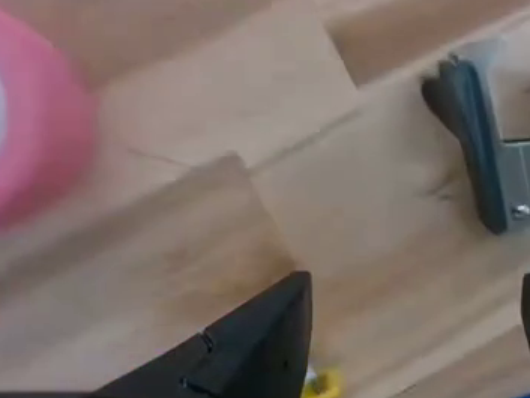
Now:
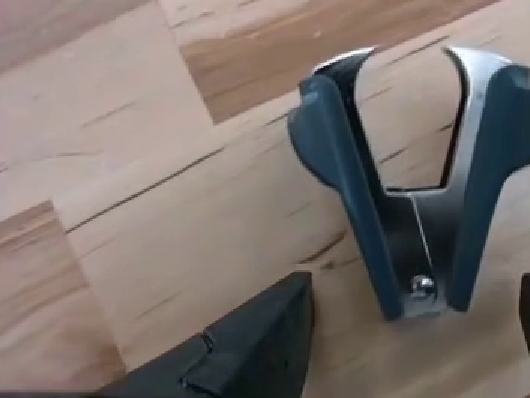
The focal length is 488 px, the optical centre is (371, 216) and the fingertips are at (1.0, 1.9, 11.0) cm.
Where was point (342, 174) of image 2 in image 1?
[473, 134]
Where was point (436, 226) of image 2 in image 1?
out of view
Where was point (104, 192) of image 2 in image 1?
[276, 143]
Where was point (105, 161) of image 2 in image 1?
[274, 119]
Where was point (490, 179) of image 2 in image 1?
out of view
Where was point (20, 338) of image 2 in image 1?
[221, 254]
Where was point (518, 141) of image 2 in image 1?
out of view
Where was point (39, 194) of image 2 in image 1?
[226, 146]
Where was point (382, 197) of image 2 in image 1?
[500, 148]
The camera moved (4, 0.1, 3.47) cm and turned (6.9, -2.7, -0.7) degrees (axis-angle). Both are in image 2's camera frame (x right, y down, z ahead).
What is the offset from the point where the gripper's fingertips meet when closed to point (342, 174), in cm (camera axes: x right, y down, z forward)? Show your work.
Match in image 1: (473, 134)
Lens distortion: small
Without the rotation = (473, 134) rotated by (-6.9, 2.7, 0.7) degrees = (496, 194)
Shift in x = 496 − 342 = 154 px
Pixels from centre = 496 − 371 = 125 px
Depth = (focal length × move right − pixels from centre × move ahead) / shift = (488 × 4 − 125 × 3.47) / 154 = (1952 − 433.75) / 154 = 1518.25 / 154 = 9.9 cm
Right of the camera = (x − centre x) × depth / focal length = (342 − 371) × 9.9 / 488 = -0.6 cm
Down from the camera = (y − centre y) × depth / focal length = (174 − 216) × 9.9 / 488 = -0.9 cm
Offset = (right, down, depth) − fingertips = (-0.6, -0.9, 9.9) − (1.0, 1.9, 11.0) = (-1.6, -2.8, -1.1) cm
Between the fingers? no
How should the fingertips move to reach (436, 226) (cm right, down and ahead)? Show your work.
Match in image 1: out of view, so can't triangulate
Depth ≈ 10.0 cm
Right of the camera = (x − centre x) × depth / focal length = (436 − 371) × 10.0 / 488 = 1.3 cm
Down from the camera = (y − centre y) × depth / focal length = (226 − 216) × 10.0 / 488 = 0.2 cm
Offset = (right, down, depth) − fingertips = (1.3, 0.2, 10.0) − (1.0, 1.9, 11.0) = (0.3, -1.7, -1.0) cm
Between the fingers? no
